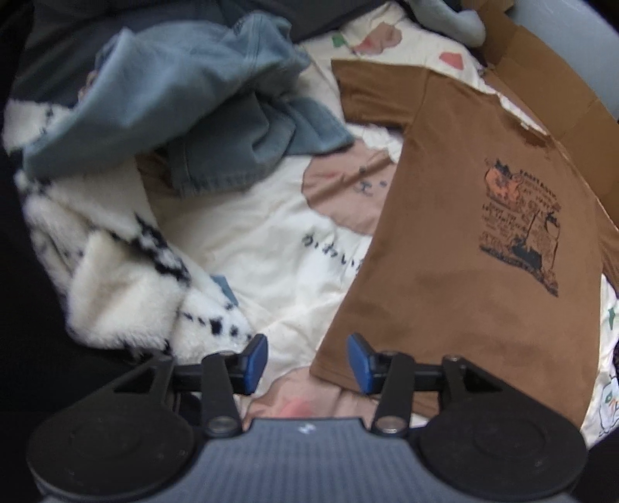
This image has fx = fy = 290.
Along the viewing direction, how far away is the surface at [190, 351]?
around 10.5 inches
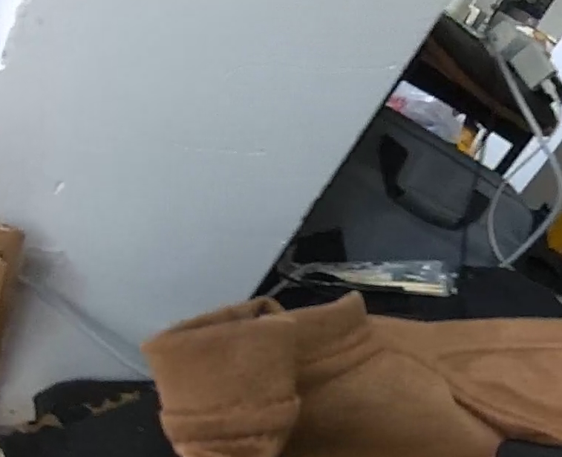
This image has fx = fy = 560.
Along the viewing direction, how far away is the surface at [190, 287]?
around 15.7 inches
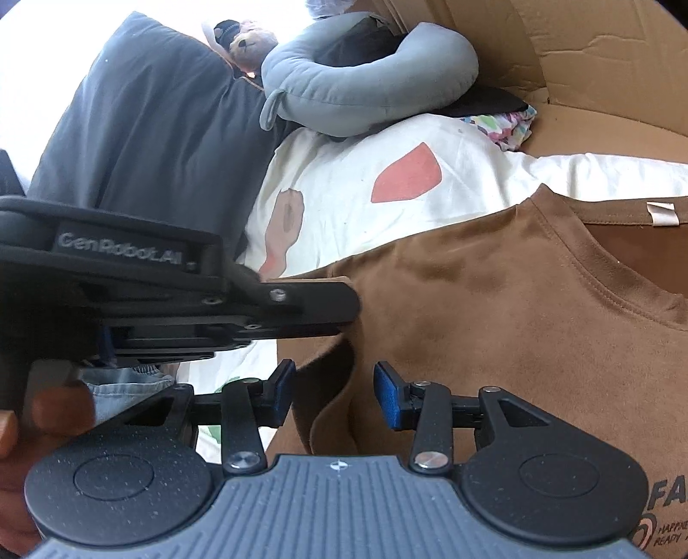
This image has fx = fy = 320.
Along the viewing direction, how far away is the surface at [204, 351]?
around 5.4 inches
